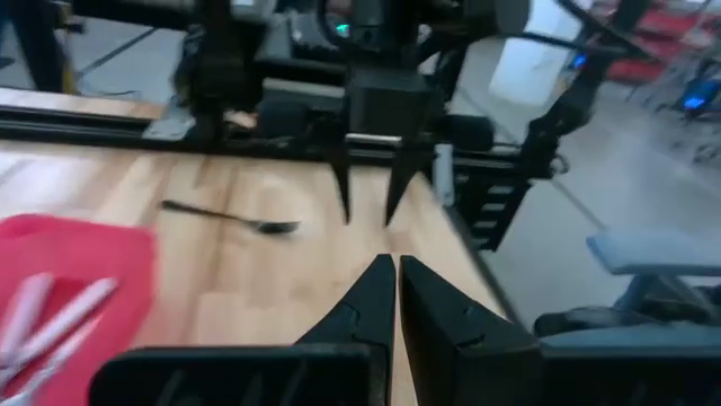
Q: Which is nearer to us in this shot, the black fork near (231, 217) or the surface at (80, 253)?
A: surface at (80, 253)
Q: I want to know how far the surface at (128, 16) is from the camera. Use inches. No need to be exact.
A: 31
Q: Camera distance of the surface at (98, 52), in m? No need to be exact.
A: 3.08
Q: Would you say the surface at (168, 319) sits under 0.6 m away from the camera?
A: yep
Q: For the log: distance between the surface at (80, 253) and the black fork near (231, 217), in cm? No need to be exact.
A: 16
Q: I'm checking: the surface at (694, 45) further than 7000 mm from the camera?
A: nope
